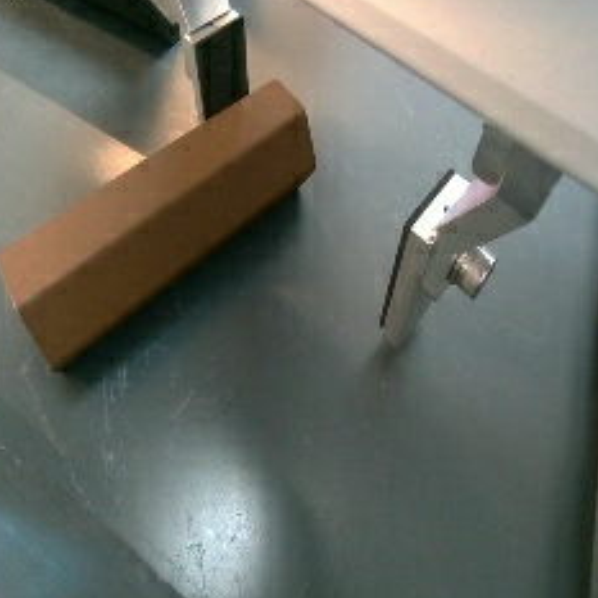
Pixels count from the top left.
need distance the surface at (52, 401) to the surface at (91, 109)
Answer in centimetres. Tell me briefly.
Just about 10.5 centimeters.

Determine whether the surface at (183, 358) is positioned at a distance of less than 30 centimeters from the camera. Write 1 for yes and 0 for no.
1

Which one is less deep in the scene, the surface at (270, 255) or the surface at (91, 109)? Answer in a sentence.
It's the surface at (270, 255).

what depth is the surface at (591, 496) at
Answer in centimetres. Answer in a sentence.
Its depth is about 12.0 centimeters.

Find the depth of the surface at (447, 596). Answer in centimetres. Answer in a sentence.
That's 10.7 centimeters.

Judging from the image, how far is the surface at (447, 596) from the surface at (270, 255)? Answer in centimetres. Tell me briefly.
Approximately 9.6 centimeters.

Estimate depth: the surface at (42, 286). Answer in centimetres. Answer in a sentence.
Its depth is about 10.3 centimeters.

